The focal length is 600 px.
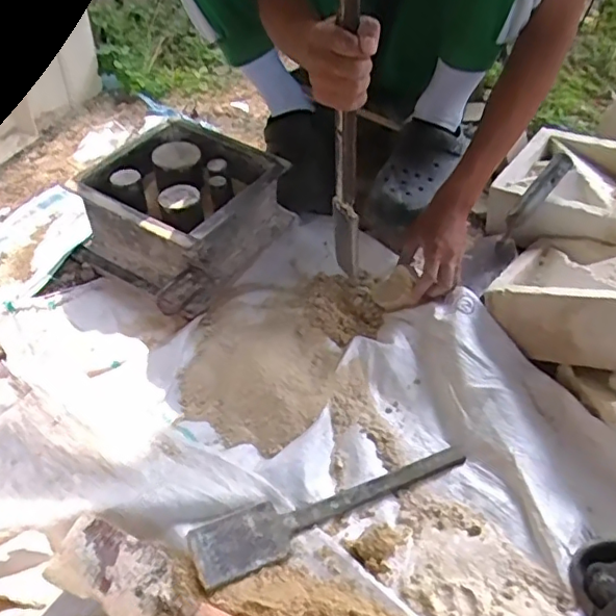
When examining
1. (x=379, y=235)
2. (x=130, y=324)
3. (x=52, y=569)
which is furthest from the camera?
(x=379, y=235)

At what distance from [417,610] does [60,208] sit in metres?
0.792

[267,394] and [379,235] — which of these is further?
[379,235]

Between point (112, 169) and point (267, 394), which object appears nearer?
point (267, 394)

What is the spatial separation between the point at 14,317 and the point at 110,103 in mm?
600

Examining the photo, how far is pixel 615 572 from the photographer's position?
594 mm

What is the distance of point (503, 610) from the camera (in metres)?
0.591

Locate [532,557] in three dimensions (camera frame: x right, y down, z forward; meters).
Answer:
(0.234, 0.261, 0.631)

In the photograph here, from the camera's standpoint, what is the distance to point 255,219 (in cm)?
93.3

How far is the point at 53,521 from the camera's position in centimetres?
61.3

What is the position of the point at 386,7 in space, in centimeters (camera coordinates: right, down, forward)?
(11.5, -43.9, 88.2)

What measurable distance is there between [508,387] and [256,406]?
0.310 m

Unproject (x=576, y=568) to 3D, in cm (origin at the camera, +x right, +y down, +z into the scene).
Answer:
(27.5, 26.6, 61.6)

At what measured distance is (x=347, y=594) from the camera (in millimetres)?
597

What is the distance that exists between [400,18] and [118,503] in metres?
0.747

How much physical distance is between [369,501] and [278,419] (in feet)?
0.459

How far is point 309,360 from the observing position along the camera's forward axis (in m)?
0.794

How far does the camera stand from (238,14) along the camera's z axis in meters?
0.864

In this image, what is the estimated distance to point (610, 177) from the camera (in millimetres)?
972

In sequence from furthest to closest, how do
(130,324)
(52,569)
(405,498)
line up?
1. (130,324)
2. (405,498)
3. (52,569)

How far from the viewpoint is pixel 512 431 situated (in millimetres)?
708

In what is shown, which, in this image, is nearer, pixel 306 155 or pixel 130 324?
pixel 130 324

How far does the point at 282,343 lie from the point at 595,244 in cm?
47.8
